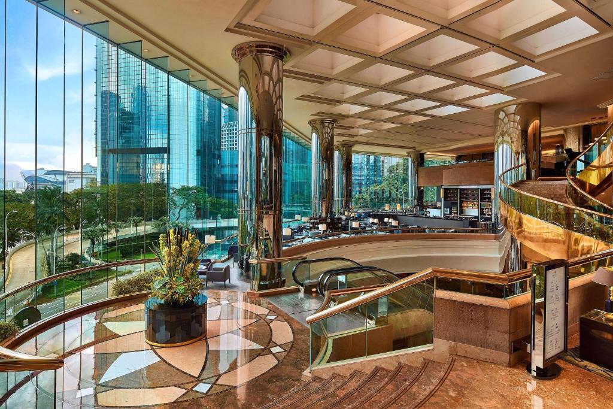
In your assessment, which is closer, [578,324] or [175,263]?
[578,324]

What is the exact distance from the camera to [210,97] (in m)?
12.2

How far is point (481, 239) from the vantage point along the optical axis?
16.1m

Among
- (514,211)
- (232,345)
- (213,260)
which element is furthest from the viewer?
(213,260)

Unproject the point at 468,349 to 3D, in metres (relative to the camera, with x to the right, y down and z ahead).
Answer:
(1.51, 1.35, 3.43)

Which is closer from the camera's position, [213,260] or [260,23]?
[260,23]

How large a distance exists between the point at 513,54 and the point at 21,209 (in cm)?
960

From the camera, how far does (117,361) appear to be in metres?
4.59

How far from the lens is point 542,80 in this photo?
9.55 metres

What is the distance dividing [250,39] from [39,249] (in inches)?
210

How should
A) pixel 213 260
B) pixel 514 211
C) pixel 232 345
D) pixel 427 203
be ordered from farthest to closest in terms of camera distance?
pixel 427 203
pixel 213 260
pixel 514 211
pixel 232 345

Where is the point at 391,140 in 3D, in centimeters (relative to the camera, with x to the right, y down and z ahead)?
(493, -370, 2127)

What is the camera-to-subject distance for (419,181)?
26.4 m

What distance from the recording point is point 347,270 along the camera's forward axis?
7461 millimetres

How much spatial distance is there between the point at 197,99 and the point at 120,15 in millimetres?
4873

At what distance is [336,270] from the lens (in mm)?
7637

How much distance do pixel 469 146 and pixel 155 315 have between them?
73.5ft

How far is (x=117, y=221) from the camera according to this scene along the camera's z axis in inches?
319

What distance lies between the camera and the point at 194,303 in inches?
216

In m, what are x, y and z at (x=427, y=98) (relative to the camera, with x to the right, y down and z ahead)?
(3.73, -3.26, 11.34)

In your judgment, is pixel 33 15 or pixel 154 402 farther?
pixel 33 15

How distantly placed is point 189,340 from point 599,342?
4706 millimetres

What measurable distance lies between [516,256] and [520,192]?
4298 millimetres
